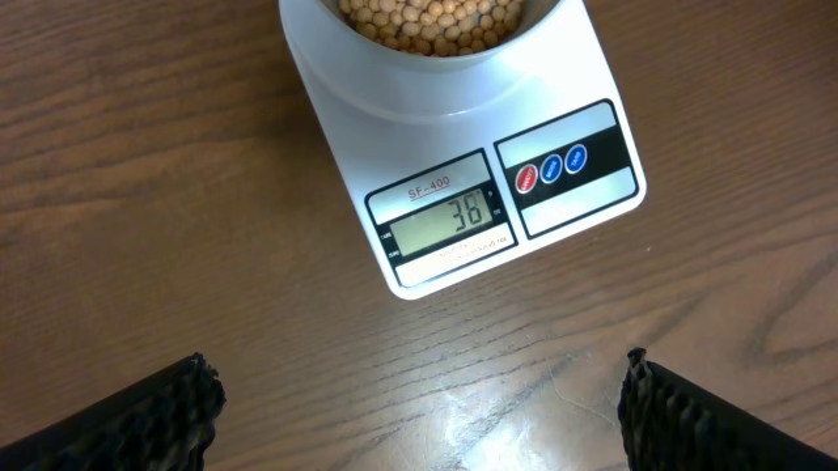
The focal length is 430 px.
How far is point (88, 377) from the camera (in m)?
0.234
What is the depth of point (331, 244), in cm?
23.9
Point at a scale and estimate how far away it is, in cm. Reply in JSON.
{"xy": [481, 141], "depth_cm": 22.1}
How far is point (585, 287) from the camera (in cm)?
24.5
